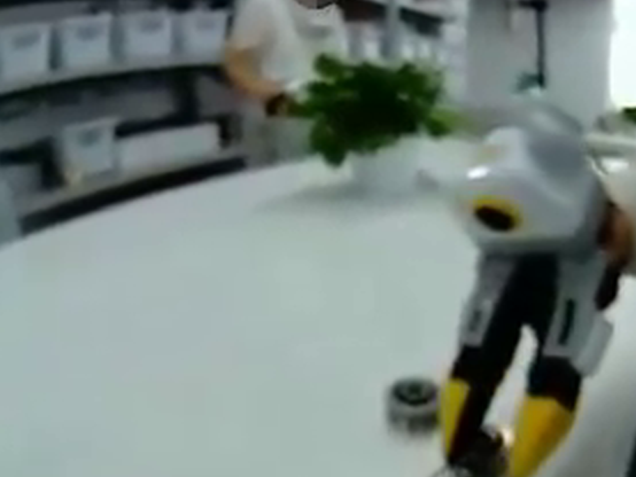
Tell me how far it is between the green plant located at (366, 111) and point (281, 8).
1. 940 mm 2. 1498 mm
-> 1. 940 mm
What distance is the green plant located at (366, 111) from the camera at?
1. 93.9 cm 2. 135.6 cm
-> 1. 93.9 cm
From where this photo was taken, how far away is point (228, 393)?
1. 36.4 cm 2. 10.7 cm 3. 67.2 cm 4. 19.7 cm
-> 1. 36.4 cm
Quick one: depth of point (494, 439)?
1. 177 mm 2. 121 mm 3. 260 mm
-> 3. 260 mm
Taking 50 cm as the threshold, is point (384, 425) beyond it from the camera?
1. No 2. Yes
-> 1. No
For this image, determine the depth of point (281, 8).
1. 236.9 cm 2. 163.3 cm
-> 2. 163.3 cm
